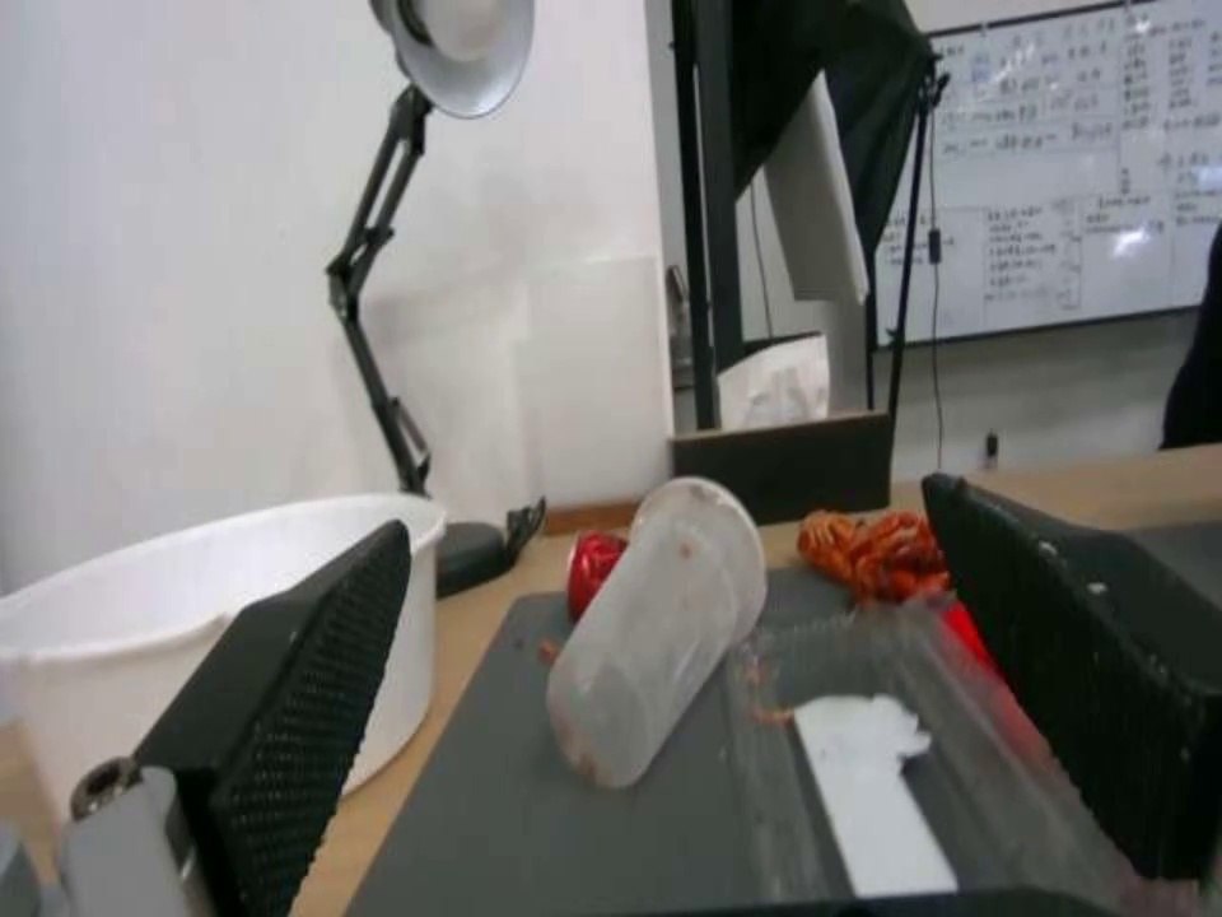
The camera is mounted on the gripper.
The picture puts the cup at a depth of 30.2 cm.
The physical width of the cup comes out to 7.5 cm.
